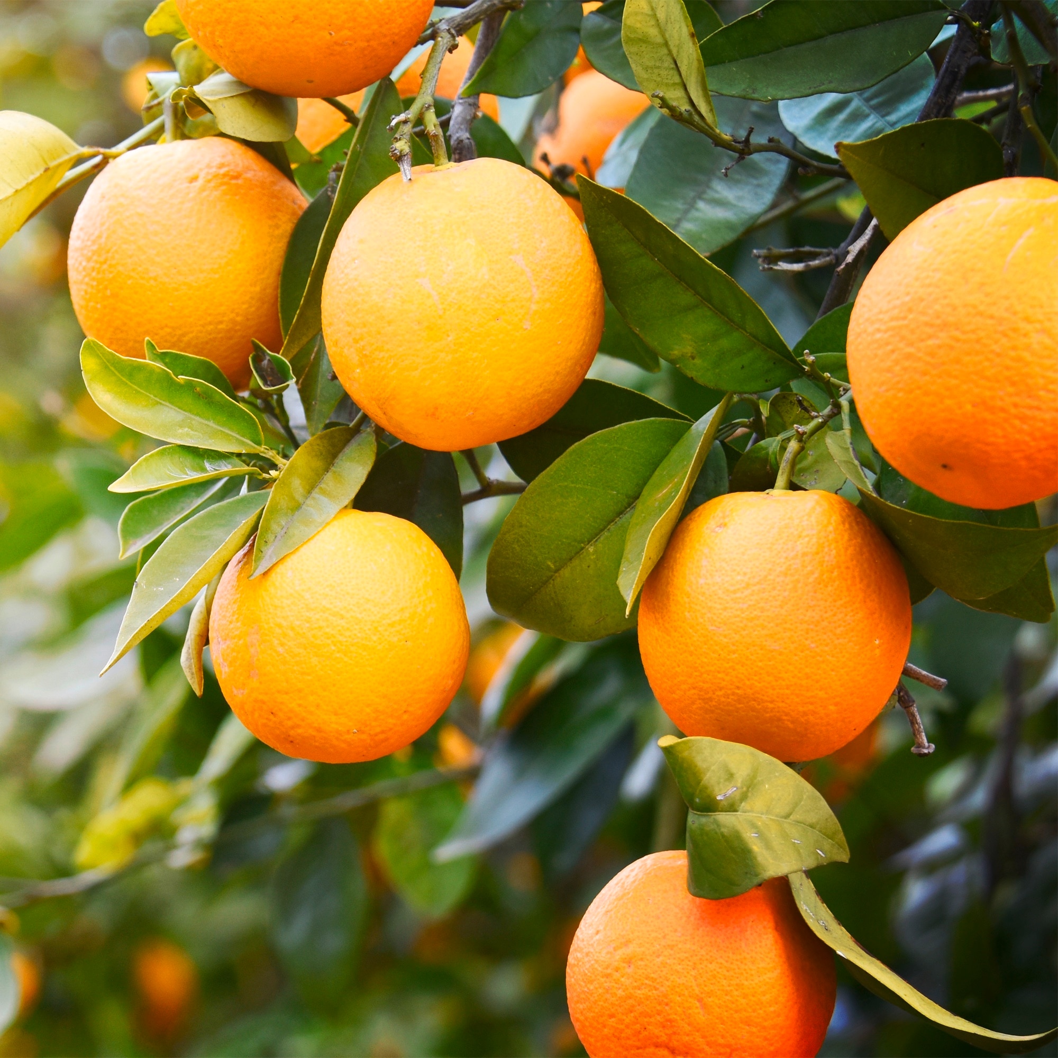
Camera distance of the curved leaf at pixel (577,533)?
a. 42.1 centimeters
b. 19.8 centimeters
a
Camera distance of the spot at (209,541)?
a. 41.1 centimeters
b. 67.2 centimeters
a
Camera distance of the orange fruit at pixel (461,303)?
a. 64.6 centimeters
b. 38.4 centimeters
b
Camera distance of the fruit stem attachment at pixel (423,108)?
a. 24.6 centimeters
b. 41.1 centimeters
b
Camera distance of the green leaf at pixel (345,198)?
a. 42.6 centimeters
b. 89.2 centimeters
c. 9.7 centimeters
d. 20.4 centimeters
a
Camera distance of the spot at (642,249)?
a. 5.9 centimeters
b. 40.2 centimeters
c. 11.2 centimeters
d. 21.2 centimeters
b
